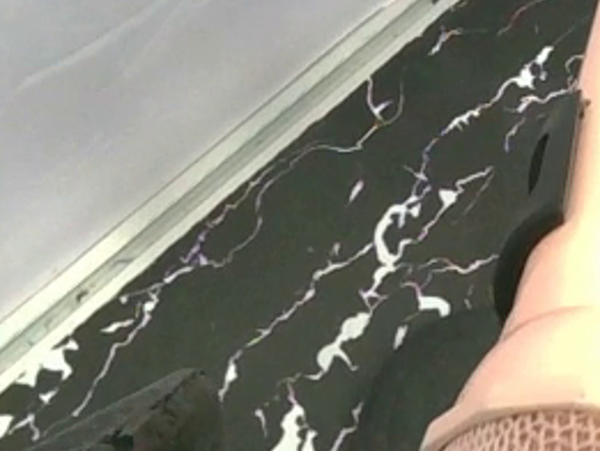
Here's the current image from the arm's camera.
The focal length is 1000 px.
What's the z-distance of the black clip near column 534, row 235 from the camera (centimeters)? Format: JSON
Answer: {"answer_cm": 16.5}
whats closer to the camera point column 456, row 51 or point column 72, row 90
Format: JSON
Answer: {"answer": "point column 72, row 90"}
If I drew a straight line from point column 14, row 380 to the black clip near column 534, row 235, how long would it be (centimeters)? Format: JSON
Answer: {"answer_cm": 29.7}
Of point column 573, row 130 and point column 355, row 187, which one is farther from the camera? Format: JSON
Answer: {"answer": "point column 355, row 187"}
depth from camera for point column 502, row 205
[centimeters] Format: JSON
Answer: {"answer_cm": 42.8}
